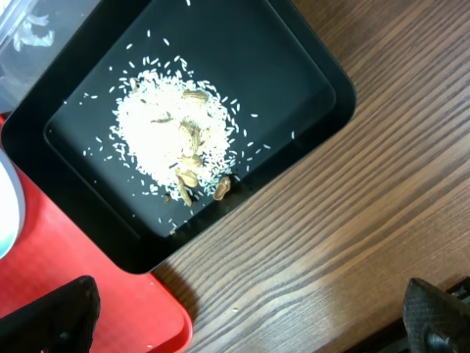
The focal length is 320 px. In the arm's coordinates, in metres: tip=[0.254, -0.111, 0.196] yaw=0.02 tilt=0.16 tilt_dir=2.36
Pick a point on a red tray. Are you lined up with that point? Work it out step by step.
Red tray: pixel (143, 324)
Going straight down, the gripper lands at: (277, 145)
Offset right in the image ≈ -0.156 m
Offset up in the image ≈ -0.226 m
Image right, in the arm's axes = (cos(yaw), sin(yaw)) = (cos(0.02), sin(0.02)) = (1.000, 0.020)
Image up, in the arm's axes = (-sin(yaw), cos(yaw)) = (-0.020, 1.000)
Move = offset right · image right + offset up · image up = -0.156 · (1.000, 0.020) + (-0.226) · (-0.020, 1.000) = (-0.151, -0.229) m
Goal = tip + move = (0.254, -0.111) + (-0.151, -0.229) = (0.103, -0.340) m
Distance to move = √((-0.151)² + (-0.229)²) = 0.274 m
Lined up (within 0.02 m)? 0.274 ≥ 0.02, so no
